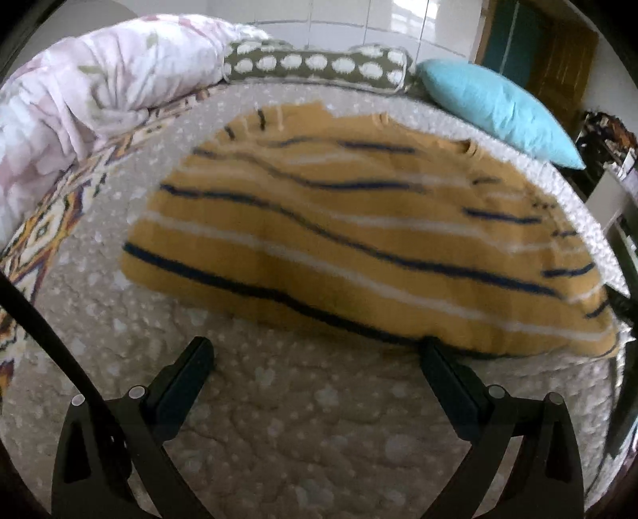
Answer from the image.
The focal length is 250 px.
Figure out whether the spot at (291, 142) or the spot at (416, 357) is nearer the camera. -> spot at (416, 357)
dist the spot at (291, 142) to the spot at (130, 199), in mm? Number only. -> 152
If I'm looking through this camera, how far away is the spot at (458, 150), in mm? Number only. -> 252
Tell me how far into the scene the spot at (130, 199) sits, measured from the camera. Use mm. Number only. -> 168
